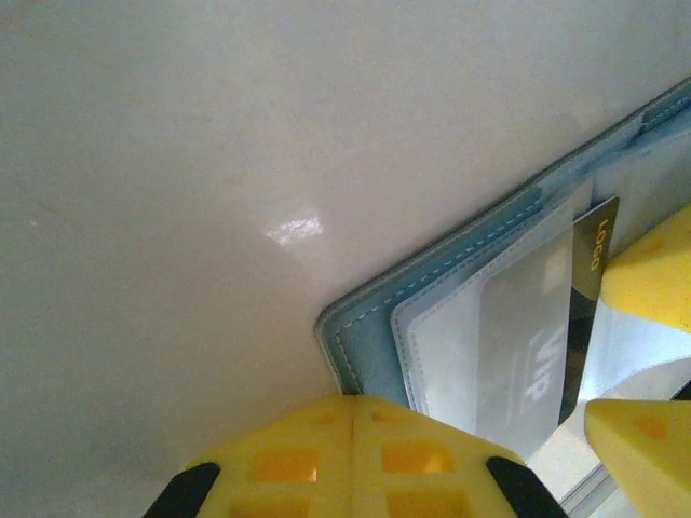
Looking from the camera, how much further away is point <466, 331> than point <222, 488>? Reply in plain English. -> Around 3.6 centimeters deeper.
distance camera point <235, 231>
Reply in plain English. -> That's 6.2 centimeters.
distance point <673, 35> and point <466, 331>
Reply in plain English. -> Roughly 9.0 centimeters.
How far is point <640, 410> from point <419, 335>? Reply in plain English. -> Around 4.9 centimeters.
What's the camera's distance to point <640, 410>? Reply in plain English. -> About 8.7 centimeters.
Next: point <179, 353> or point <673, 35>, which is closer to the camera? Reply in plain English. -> Looks like point <179, 353>.
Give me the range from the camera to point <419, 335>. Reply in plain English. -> The camera is 8.6 centimeters from point <419, 335>.
